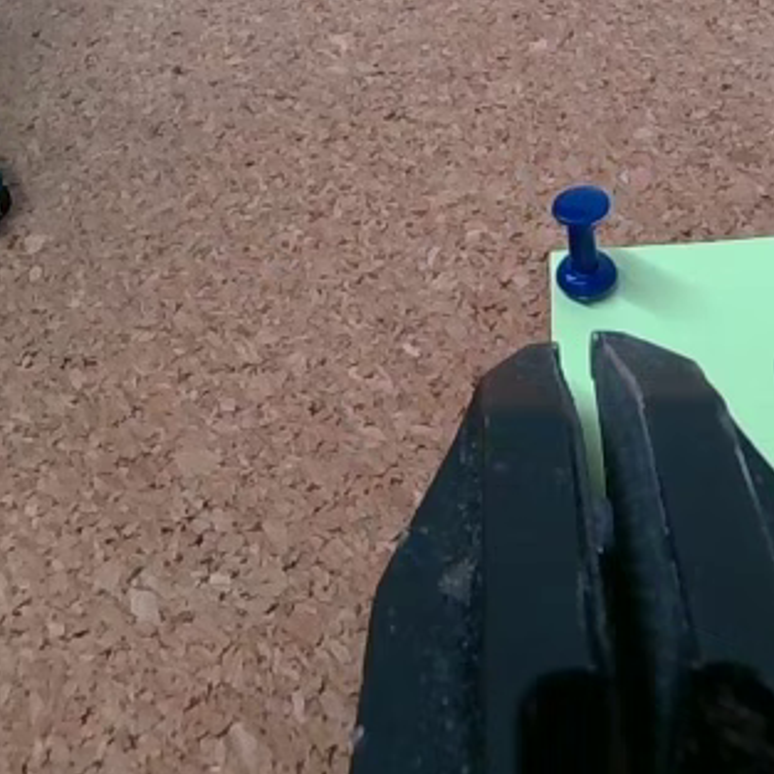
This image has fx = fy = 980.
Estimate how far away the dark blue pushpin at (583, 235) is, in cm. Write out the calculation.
Real size ≈ 1.5 cm
Opposite edges: (580, 186), (589, 302)
Size in pixels = √((589 - 580)² + (302 - 186)²) = 116 px
Distance = focal length × real size / size in pixels = 980 × 1.5 / 116 = 12.7 cm
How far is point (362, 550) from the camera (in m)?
0.103
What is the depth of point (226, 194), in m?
0.147
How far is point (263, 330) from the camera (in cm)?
12.6
